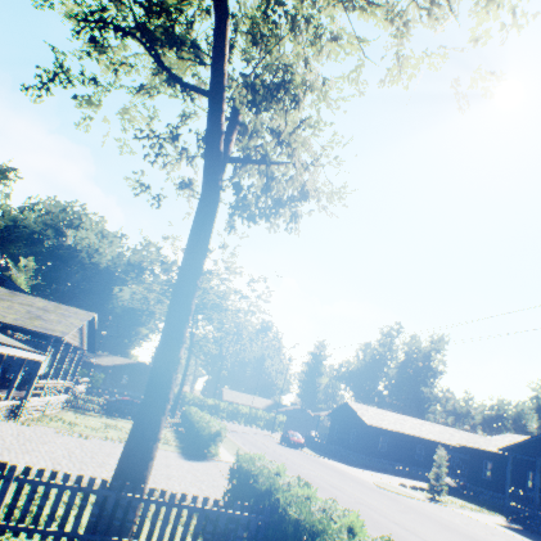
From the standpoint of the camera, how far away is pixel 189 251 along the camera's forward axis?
1046cm

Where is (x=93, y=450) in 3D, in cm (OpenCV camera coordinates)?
(-757, 791, 1842)

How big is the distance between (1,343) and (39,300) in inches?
483

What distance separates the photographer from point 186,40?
1734cm

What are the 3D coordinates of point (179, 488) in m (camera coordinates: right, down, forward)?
(-3.17, 7.87, 14.70)

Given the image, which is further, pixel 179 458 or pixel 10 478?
pixel 179 458

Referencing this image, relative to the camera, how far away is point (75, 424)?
24.8 meters

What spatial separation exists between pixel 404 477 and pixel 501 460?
10.5 meters

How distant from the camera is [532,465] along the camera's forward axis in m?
30.6

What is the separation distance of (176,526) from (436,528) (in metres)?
14.5

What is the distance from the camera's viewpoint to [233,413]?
72.9m

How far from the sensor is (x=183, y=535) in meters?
8.51

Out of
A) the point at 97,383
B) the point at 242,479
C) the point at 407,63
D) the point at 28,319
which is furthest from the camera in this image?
the point at 97,383

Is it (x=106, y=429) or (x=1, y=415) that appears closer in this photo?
(x=1, y=415)

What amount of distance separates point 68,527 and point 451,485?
3445 cm

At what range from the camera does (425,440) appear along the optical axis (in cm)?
4590

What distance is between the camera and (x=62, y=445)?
1808cm

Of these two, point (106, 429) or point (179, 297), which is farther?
point (106, 429)

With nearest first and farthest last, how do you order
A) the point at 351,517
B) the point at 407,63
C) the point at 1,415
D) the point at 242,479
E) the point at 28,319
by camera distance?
the point at 351,517 < the point at 407,63 < the point at 242,479 < the point at 1,415 < the point at 28,319

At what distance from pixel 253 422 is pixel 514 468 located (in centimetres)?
4844

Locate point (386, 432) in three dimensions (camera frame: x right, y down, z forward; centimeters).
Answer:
(1348, 1875, 4504)

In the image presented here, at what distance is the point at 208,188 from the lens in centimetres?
1089

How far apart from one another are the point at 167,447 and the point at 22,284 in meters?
61.9
